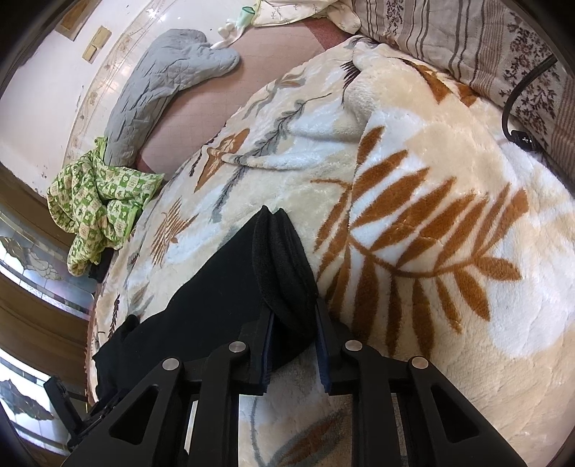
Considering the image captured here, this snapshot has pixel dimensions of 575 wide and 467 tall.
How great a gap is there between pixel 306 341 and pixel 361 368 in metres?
0.06

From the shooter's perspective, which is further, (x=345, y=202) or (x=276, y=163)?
(x=276, y=163)

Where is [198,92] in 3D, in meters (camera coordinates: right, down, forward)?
(-0.259, -0.423, 0.461)

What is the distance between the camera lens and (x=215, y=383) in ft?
0.19

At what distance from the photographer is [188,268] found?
26.1 centimetres

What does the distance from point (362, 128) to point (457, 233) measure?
0.10 metres

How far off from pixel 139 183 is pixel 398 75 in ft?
2.36

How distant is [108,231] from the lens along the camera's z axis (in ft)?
1.95

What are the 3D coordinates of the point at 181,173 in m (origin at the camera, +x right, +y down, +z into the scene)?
(-0.293, -0.190, 0.507)

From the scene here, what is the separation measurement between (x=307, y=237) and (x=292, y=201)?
0.04m

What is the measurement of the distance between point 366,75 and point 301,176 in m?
0.11

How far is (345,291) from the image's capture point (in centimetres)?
11.6

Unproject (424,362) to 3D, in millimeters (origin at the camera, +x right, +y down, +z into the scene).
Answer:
(49, 43, 63)

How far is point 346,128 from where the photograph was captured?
0.543 feet

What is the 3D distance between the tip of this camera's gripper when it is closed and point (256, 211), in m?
0.12

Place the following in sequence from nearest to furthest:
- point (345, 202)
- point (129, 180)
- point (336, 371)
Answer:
1. point (336, 371)
2. point (345, 202)
3. point (129, 180)

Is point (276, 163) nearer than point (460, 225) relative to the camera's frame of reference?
No

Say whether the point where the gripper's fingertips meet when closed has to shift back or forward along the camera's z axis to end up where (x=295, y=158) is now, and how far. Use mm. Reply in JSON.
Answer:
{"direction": "forward", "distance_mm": 78}

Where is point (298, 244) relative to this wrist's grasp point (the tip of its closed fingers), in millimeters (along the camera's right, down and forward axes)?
(3, -37, 25)

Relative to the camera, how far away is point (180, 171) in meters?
0.52

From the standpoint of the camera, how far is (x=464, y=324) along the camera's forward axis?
7.6cm

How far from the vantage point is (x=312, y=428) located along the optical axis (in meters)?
0.10

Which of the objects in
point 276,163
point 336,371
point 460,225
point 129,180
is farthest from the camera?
point 129,180

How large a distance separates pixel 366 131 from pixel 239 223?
160 millimetres

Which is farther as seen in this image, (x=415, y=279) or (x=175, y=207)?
(x=175, y=207)

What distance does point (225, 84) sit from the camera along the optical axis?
0.45m

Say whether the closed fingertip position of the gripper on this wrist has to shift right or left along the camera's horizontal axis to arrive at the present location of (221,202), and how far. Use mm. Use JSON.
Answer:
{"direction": "left", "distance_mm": 98}
